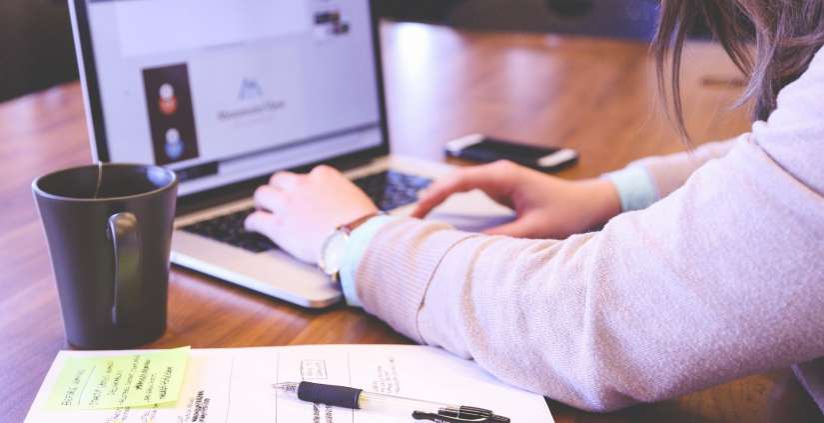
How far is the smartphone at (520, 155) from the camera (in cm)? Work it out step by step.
Opposite edges: (446, 144), (574, 164)
Real size across the view ~ 19.2 cm
Size in the image = sqrt((574 - 446)**2 + (164 - 144)**2) = 130 px
Focal length ~ 830 px
Distance = focal length * real size / size in the image = 830 * 19.2 / 130 = 122.6 cm
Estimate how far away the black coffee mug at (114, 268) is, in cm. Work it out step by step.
Opposite edges: (103, 163), (103, 349)
Real size across the view ~ 14.1 cm
Size in the image = 349 - 163 = 186 px
Distance = focal length * real size / size in the image = 830 * 14.1 / 186 = 62.9 cm
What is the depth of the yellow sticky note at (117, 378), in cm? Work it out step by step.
Opposite edges: (52, 384), (185, 375)
Real size across the view ~ 9.3 cm
Size in the image = sqrt((185 - 52)**2 + (384 - 375)**2) = 133 px
Distance = focal length * real size / size in the image = 830 * 9.3 / 133 = 58.0 cm
